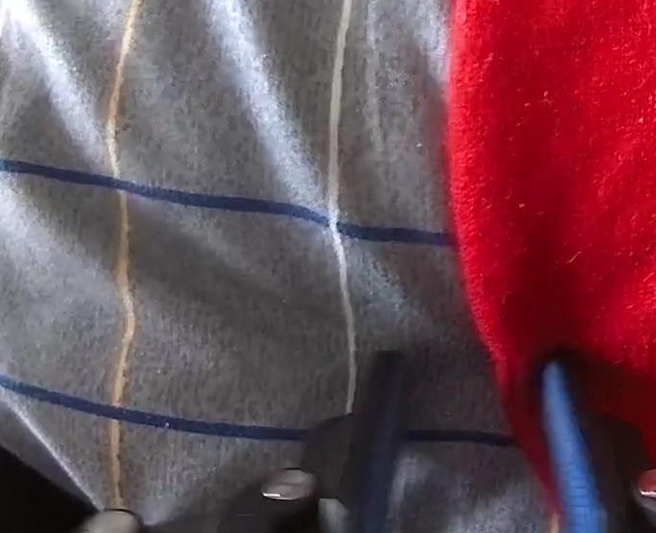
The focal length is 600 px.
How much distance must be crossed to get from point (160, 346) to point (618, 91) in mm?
81

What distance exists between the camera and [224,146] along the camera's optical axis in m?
0.095

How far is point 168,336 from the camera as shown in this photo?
94 mm

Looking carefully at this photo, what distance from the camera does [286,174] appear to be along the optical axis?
9.2 centimetres

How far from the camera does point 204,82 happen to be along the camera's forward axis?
98 millimetres

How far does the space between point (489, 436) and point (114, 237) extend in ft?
0.231

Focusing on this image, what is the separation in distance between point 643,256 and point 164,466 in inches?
3.25

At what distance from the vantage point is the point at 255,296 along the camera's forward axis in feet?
0.307

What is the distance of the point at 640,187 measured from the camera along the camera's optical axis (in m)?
0.075

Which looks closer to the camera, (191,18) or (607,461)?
(607,461)

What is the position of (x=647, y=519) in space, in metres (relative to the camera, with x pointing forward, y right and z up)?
(0.062, 0.038, -0.033)

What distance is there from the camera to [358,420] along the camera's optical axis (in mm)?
84

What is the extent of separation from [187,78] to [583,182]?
0.067m

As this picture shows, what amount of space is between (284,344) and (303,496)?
0.085 ft

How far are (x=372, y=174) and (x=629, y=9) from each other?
46 mm

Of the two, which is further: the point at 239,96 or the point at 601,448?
the point at 239,96

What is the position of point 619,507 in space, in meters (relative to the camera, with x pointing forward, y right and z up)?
(0.064, 0.035, -0.031)

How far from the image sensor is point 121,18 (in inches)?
4.10

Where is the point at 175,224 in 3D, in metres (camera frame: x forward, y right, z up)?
(0.096, -0.025, 0.006)

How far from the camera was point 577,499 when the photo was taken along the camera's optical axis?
0.226 ft
